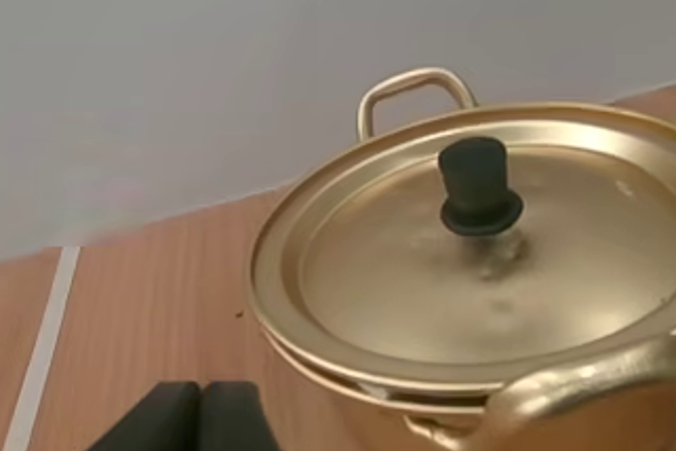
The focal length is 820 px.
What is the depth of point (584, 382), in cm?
18.6
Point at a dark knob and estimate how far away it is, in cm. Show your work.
Position in the image: (481, 207)
Edges: (478, 137), (483, 234)
Size in pixels = √((483 - 478)² + (234 - 137)²) = 97 px
True size ≈ 3.2 cm
Distance = focal length · true size / size in pixels = 820 · 3.2 / 97 = 27.1 cm
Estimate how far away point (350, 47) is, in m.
0.459
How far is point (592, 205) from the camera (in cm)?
27.6
